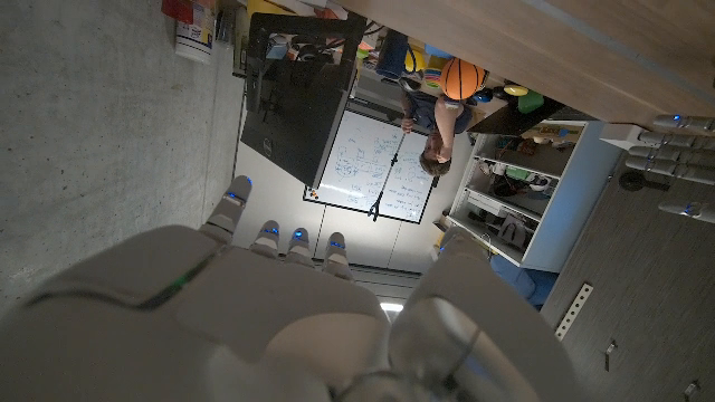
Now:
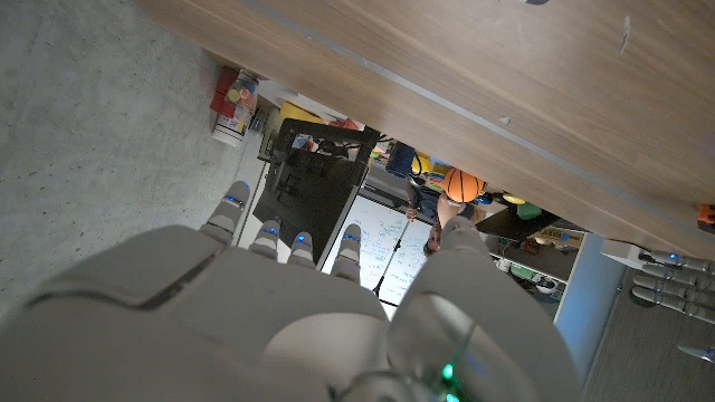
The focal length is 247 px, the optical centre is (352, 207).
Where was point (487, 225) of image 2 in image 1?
[485, 124]
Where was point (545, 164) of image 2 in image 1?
[557, 31]
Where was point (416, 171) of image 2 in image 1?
[409, 69]
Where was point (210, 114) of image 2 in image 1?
[166, 22]
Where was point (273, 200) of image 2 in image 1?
[258, 121]
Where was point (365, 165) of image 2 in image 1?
[353, 66]
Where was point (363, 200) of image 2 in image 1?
[354, 116]
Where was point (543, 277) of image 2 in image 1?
[537, 176]
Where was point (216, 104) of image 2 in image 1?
[168, 6]
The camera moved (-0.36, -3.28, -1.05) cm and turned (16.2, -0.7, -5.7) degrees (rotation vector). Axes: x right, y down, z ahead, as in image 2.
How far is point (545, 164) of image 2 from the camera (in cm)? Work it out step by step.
Match in image 1: (557, 31)
Lens distortion: small, but non-square pixels can throw off triangulation
Estimated depth ≈ 43.8 cm
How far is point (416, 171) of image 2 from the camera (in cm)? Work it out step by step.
Match in image 1: (409, 69)
Lens distortion: small, but non-square pixels can throw off triangulation
Estimated depth ≈ 88.6 cm
